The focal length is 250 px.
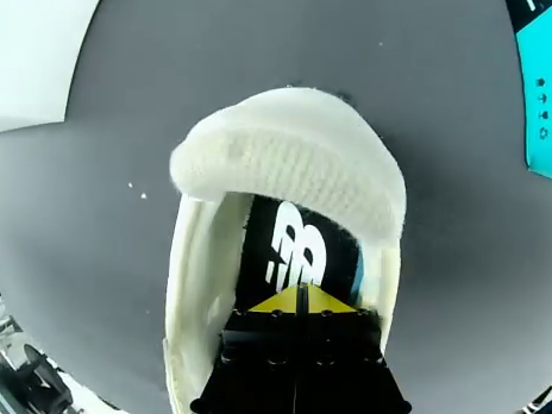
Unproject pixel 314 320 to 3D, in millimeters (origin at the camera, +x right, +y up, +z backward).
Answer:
(13, -40, -82)

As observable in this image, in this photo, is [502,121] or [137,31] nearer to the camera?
[502,121]

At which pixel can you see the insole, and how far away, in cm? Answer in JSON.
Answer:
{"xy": [296, 249], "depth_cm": 12.1}

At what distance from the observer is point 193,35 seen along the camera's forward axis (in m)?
0.143

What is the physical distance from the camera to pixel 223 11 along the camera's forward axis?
13.8cm

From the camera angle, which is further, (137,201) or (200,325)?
(137,201)

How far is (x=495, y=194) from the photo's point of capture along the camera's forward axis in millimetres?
133

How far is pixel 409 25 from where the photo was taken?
12.3 cm

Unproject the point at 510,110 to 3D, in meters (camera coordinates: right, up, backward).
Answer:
(0.180, 0.074, -0.120)

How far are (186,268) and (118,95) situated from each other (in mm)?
156

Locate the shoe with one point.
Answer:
(289, 160)

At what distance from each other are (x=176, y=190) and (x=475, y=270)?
0.739ft

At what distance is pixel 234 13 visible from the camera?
0.137 meters

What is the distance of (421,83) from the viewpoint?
0.425ft

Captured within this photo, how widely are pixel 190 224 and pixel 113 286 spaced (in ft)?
0.532

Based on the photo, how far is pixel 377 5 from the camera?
12.3 cm

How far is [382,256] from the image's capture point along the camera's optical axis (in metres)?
0.088

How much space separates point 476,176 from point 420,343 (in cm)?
13.7

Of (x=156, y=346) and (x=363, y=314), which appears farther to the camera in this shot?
(x=156, y=346)
